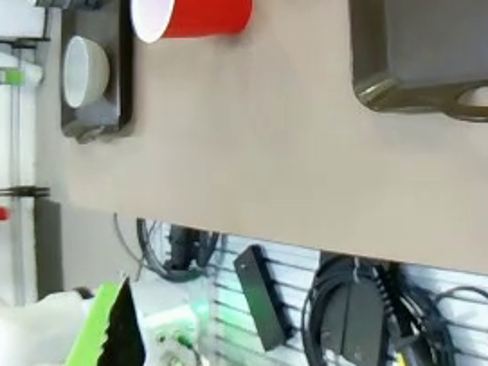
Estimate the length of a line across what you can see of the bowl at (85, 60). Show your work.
Actual size ≈ 10.2 cm
Edges: (86, 38), (86, 105)
Apparent size = 105 - 38 = 67 px
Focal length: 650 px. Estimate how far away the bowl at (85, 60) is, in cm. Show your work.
Distance = focal length * actual size / apparent size = 650 * 10.2 / 67 = 99.0 cm
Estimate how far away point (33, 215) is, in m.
4.056
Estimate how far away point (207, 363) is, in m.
1.033
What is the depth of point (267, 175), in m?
0.683
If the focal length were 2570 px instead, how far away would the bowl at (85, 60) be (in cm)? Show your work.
Distance = focal length * actual size / apparent size = 2570 * 10.2 / 67 = 391.3 cm
